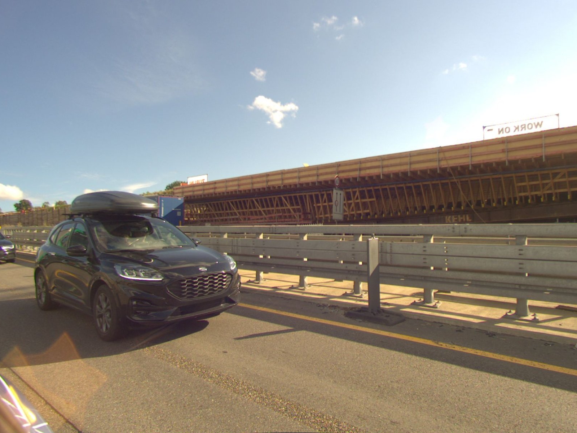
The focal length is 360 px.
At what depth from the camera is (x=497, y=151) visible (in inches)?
758

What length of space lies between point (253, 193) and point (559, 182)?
22087mm

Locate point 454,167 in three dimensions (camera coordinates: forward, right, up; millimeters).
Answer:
(21057, 9800, 2780)

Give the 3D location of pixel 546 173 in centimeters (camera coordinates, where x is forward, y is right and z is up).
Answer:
(1950, 1418, 232)

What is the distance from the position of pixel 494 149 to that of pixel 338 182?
363 inches

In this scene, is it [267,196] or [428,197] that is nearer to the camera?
[428,197]

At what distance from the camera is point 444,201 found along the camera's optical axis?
23414mm

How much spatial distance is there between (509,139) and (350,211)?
39.2 ft

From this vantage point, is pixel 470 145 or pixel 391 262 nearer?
pixel 391 262

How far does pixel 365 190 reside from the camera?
2664cm

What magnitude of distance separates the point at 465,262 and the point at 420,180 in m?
19.4

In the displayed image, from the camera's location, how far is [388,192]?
1004 inches

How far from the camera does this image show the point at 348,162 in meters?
25.4

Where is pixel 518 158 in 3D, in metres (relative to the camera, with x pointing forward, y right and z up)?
(18.58, 12.03, 2.96)

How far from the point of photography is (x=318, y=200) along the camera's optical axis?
32.4 metres

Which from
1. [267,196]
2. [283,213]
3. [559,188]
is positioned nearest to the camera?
[559,188]

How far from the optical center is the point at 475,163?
20066 millimetres

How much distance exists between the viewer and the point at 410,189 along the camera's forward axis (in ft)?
88.8

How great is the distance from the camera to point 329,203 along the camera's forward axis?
28998 mm

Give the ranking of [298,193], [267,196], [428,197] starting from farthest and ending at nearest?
1. [267,196]
2. [298,193]
3. [428,197]

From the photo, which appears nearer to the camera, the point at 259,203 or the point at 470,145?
the point at 470,145

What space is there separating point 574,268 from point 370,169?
66.4ft

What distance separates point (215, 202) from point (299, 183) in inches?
515
